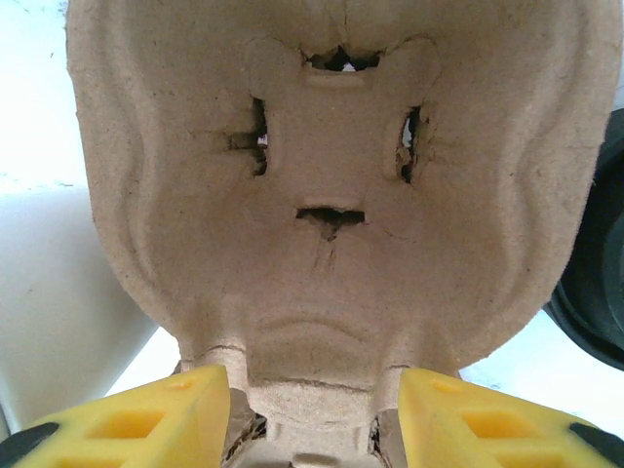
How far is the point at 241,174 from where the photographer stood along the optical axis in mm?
114

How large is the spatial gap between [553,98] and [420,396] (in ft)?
0.202

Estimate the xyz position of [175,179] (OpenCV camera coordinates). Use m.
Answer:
(-0.034, -0.014, 0.095)

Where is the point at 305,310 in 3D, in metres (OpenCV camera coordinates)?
(-0.002, 0.017, 0.090)

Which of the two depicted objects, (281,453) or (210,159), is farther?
(281,453)

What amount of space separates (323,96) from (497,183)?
0.186ft

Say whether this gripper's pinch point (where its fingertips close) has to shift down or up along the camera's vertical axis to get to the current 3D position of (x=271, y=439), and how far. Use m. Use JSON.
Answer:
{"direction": "down", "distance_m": 0.044}

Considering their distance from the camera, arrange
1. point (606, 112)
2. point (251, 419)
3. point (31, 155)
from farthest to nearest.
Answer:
point (31, 155)
point (251, 419)
point (606, 112)

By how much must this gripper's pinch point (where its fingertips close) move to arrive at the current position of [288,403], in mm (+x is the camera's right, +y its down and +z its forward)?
(-6, 6, 2)

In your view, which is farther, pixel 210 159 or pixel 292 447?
pixel 292 447

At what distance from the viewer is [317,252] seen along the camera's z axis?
4.19 inches

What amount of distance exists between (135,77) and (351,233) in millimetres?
68

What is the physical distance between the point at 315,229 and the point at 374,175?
0.96 inches

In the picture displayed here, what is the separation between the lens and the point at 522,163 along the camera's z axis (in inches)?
2.93

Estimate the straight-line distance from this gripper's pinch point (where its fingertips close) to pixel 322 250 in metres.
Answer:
0.035

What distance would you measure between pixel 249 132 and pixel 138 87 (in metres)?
0.037

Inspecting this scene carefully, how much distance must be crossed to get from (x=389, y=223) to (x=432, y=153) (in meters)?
0.024

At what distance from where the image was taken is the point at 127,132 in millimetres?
84

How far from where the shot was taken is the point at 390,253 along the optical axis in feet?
0.357

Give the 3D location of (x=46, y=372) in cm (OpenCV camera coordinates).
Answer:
(-5.5, 2.8, 7.9)

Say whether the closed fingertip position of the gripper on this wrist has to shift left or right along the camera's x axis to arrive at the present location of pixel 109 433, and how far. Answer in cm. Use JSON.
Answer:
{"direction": "left", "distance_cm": 3.7}

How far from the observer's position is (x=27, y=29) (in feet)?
0.533

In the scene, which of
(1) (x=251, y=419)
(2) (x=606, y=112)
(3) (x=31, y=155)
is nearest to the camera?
(2) (x=606, y=112)

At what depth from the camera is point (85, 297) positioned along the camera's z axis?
0.093 m

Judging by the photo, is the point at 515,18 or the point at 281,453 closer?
the point at 515,18

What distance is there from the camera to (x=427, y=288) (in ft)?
0.323

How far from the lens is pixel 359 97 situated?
110mm
